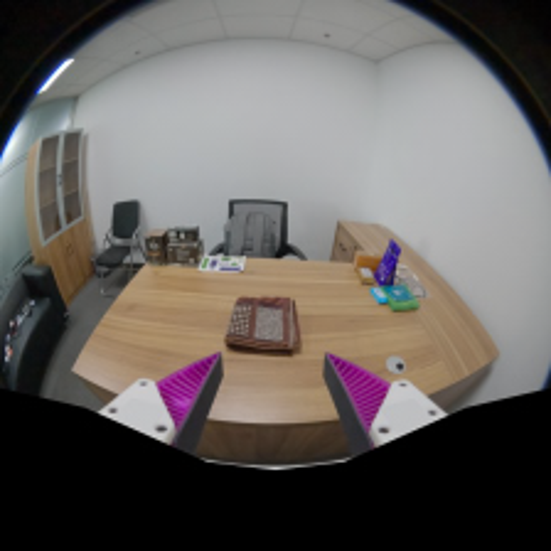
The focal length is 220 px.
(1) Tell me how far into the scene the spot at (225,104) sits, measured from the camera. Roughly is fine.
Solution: 1.4 meters
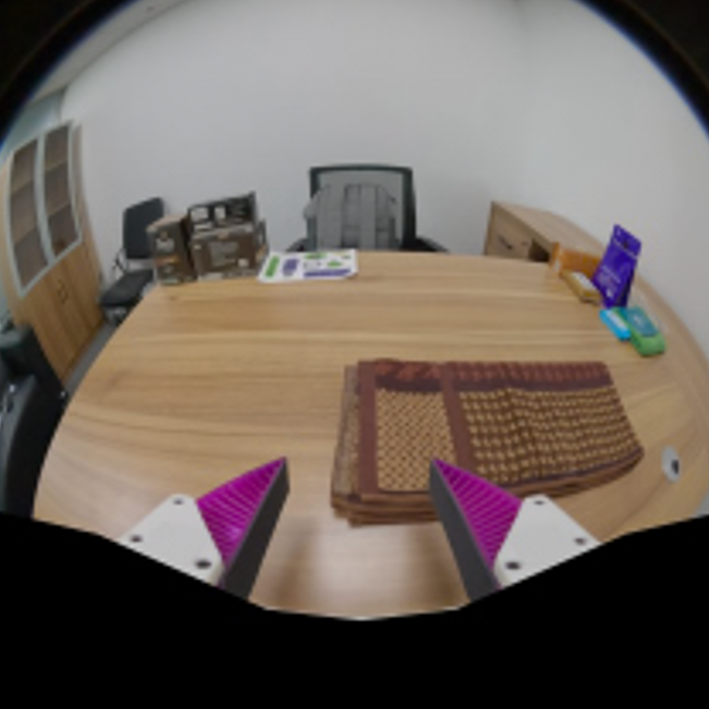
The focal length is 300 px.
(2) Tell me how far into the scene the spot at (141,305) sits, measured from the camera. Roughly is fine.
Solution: 0.5 meters
